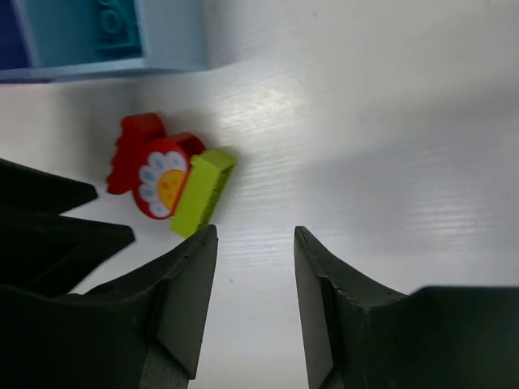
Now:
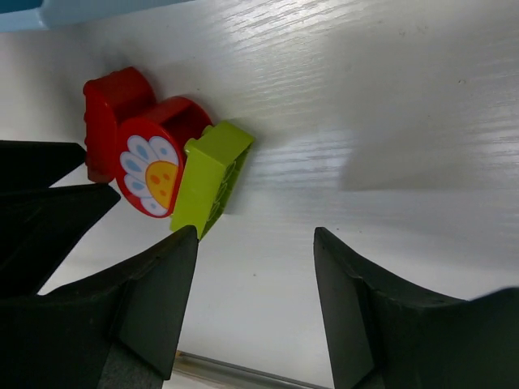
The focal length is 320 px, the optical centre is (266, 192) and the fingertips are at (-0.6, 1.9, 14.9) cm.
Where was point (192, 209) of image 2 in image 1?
[189, 212]
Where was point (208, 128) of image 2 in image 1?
[204, 151]
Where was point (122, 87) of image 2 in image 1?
[148, 122]
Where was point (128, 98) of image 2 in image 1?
[151, 129]
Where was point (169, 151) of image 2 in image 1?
[180, 161]
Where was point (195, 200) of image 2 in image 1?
[192, 203]
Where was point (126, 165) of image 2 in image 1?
[144, 176]
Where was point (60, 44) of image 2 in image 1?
[99, 98]
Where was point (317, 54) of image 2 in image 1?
[281, 105]
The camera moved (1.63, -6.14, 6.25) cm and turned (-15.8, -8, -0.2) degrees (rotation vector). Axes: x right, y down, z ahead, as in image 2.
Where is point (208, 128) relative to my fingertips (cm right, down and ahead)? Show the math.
Same point in image 1: (204, 151)
Lens distortion: small
Without the rotation = (204, 151) rotated by (15.8, 8, 0.2) degrees = (247, 57)
Parallax in y = 57 - 128 = -71 px
Pixels from centre = 57 - 192 = -135 px
Depth = (focal length × move down - pixels from centre × move ahead) / parallax = (320 × (-6.14) - (-135) × 6.25) / (-71) = (-1964.8 - (-843.75)) / (-71) = -1121.05 / (-71) = 15.8 cm
Right of the camera = (x - centre x) × depth / focal length = (208 - 266) × 15.8 / 320 = -2.9 cm
Down from the camera = (y - centre y) × depth / focal length = (128 - 192) × 15.8 / 320 = -3.2 cm
From the fingertips = (right, down, depth) - fingertips = (-2.9, -3.2, 15.8) - (-0.6, 1.9, 14.9) = (-2.3, -5.1, 0.9) cm
Is that point where the fingertips would close? no
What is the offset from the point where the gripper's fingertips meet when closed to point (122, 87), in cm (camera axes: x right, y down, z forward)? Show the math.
Same point in image 1: (148, 122)
Lens distortion: small
Without the rotation = (148, 122) rotated by (15.8, 8, 0.2) degrees = (188, 26)
Parallax in x = 188 - 122 = 66 px
Pixels from centre = 188 - 266 = -78 px
Depth = (focal length × move right - pixels from centre × move ahead) / parallax = (320 × 1.63 - (-78) × 6.25) / 66 = (521.6 - (-487.5)) / 66 = 1009.1 / 66 = 15.3 cm
Right of the camera = (x - centre x) × depth / focal length = (122 - 266) × 15.3 / 320 = -6.9 cm
Down from the camera = (y - centre y) × depth / focal length = (87 - 192) × 15.3 / 320 = -5.0 cm
From the fingertips = (right, down, depth) - fingertips = (-6.9, -5.0, 15.3) - (-0.6, 1.9, 14.9) = (-6.3, -6.9, 0.4) cm
Is that point where the fingertips would close? no
